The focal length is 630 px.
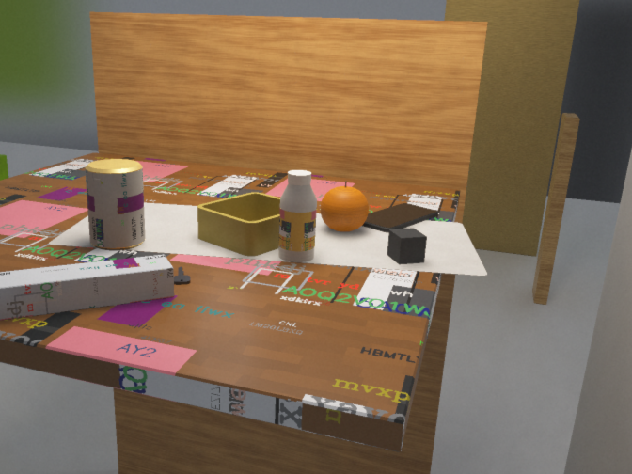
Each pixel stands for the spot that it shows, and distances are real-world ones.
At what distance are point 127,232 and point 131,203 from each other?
0.040m

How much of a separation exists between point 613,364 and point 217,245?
688mm

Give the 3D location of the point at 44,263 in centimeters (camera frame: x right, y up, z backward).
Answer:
(-33.9, -3.3, -76.8)

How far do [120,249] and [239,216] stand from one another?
19.4cm

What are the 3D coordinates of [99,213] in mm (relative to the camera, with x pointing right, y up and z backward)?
(-282, 31, -804)

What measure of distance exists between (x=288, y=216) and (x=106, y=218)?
23.7 cm

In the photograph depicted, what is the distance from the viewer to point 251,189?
1166mm

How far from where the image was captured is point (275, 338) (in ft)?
2.022

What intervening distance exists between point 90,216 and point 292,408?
440mm

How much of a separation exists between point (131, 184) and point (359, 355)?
393 millimetres

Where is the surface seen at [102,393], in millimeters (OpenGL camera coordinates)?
(-737, -540, -2131)

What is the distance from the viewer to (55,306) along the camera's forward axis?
2.093 feet

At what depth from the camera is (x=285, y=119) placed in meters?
1.324

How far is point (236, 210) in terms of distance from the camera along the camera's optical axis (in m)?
0.937

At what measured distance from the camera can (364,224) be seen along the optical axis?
3.197ft

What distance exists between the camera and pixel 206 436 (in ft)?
5.356

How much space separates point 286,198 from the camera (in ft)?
2.615

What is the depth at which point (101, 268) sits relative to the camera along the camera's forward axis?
66.9 centimetres
